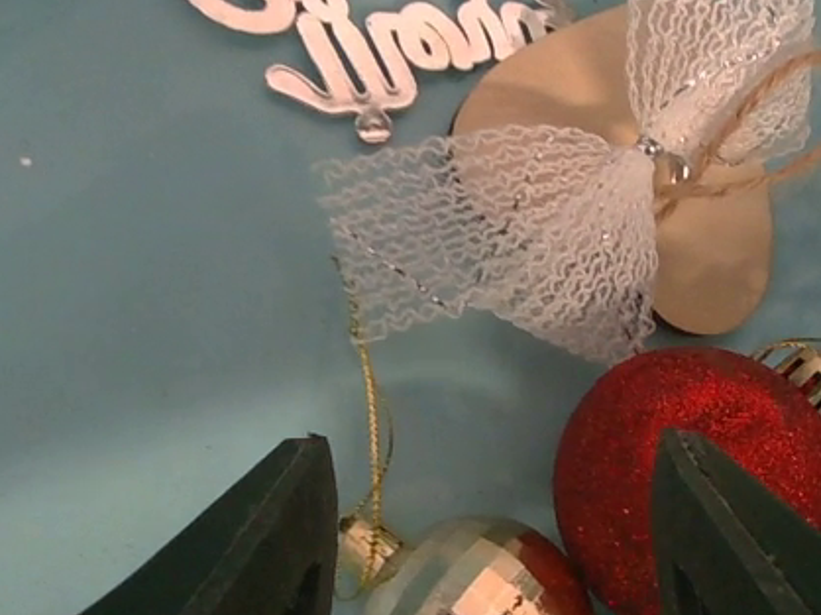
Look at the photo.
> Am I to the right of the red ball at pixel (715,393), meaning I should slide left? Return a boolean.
false
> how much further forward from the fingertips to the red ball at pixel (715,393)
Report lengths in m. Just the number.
0.026
